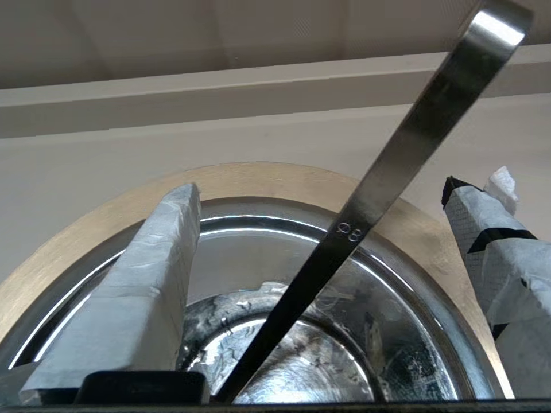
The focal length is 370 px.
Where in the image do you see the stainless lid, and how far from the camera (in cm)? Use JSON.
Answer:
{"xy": [247, 258], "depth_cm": 19.5}

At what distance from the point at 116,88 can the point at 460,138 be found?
0.703 ft

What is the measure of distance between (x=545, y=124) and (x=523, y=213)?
68 mm

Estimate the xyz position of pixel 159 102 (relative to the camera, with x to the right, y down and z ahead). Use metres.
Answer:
(-0.071, -0.064, 0.232)

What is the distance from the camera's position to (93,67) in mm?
238

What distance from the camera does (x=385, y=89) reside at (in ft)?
0.750

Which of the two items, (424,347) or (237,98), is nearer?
(424,347)

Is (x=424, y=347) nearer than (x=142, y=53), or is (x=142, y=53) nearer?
(x=424, y=347)

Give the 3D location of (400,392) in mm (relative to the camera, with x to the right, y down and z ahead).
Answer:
(55, 82, 158)

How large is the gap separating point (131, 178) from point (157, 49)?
0.080 metres

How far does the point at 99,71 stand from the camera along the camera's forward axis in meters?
0.241

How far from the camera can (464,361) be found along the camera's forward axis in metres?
0.161

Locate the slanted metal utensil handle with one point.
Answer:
[402, 155]

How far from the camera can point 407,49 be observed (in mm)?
234

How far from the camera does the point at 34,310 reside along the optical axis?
0.616 ft

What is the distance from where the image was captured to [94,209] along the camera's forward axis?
0.700 ft

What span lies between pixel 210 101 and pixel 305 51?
0.067 m

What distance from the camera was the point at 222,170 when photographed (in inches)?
8.63
